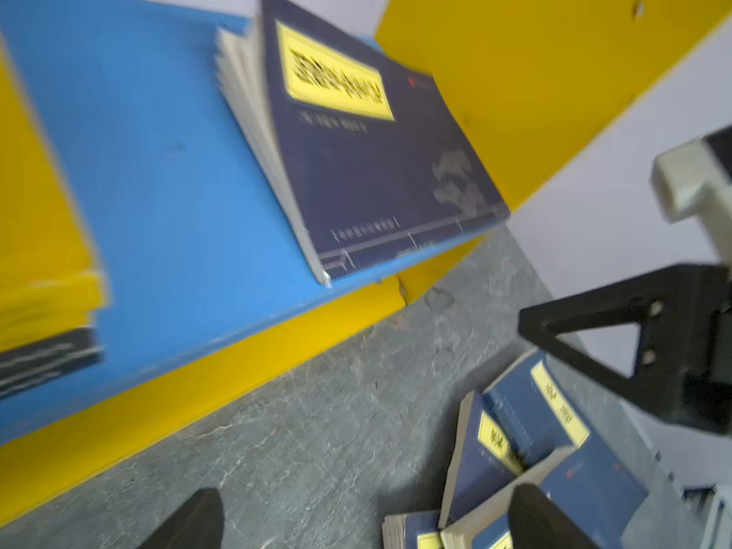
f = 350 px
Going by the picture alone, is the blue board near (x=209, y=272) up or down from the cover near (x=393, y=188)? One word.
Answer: down
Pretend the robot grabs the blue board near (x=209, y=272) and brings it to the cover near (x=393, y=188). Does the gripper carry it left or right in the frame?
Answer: right
